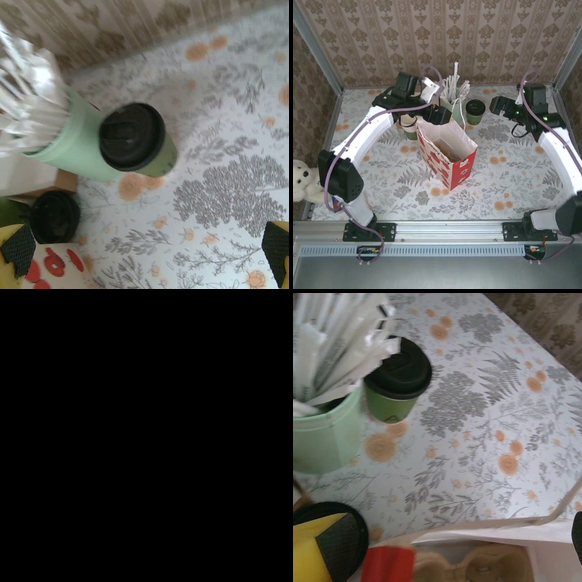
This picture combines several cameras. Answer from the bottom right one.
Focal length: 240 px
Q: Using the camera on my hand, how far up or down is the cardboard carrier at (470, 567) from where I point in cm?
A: Down by 20.9 centimetres
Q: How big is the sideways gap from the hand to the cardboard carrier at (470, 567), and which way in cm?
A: Right by 1.1 centimetres
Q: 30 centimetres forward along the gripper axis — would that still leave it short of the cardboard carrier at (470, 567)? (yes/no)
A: No
